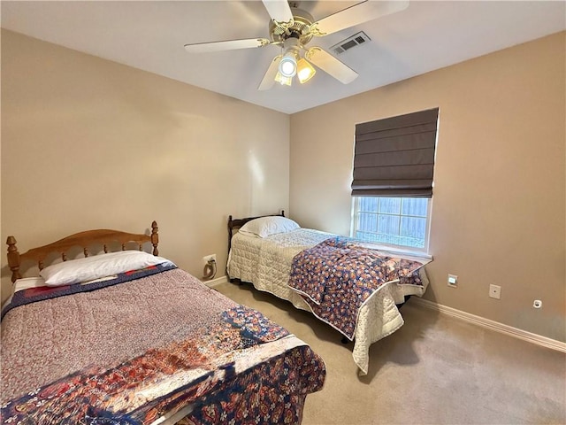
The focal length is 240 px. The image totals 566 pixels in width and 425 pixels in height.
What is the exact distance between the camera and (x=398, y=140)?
277cm

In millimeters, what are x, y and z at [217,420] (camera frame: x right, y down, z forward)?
(-230, 725, 844)

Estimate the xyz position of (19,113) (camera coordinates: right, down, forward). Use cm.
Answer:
(-203, -76, 187)

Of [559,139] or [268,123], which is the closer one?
[559,139]

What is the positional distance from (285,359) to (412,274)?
1.59 metres

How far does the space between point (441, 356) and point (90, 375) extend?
229cm

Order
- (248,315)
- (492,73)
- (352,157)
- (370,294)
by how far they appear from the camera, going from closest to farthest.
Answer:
(248,315)
(370,294)
(492,73)
(352,157)

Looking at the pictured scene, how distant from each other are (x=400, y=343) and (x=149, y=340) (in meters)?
1.96

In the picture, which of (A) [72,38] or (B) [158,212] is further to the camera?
(B) [158,212]

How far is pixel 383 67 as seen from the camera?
240cm

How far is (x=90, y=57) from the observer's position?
2.15 m

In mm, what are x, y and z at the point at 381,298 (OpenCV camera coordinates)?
(764, 668, 1870)

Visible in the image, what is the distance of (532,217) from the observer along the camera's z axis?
205 centimetres

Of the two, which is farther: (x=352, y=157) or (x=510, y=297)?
(x=352, y=157)

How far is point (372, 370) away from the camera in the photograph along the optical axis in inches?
70.2

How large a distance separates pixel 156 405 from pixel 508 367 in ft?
7.82

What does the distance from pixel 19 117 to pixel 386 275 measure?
3.13 metres

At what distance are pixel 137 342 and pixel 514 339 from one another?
293 centimetres

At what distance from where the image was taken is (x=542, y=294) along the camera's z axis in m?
2.04

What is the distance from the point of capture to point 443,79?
7.98 ft

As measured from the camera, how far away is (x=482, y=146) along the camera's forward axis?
7.39 ft

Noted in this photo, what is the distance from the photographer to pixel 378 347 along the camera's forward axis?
2.04 metres

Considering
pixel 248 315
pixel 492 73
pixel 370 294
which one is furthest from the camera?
pixel 492 73
